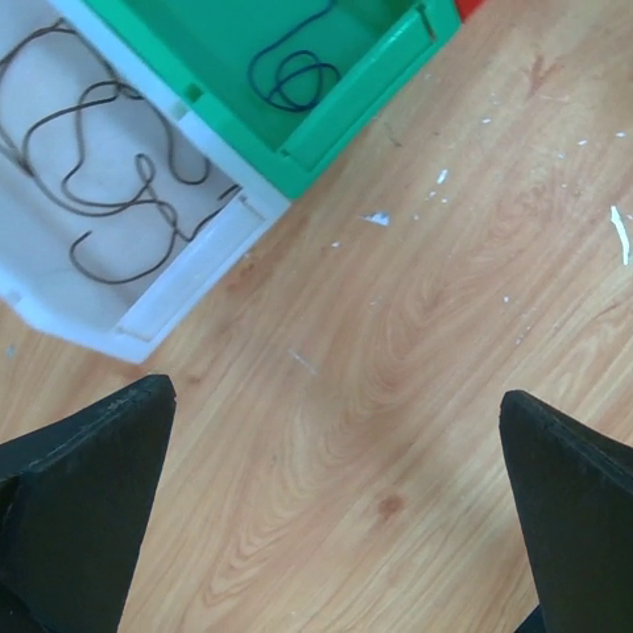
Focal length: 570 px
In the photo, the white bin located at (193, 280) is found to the left of the gripper.
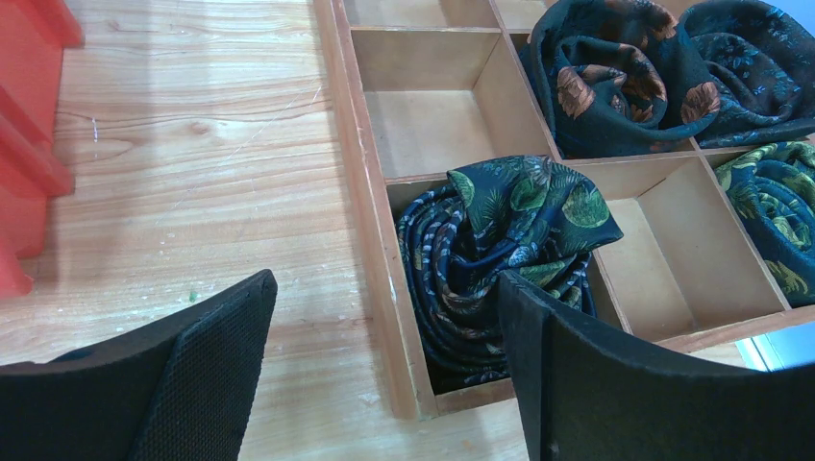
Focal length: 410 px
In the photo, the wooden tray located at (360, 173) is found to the left of the gripper.
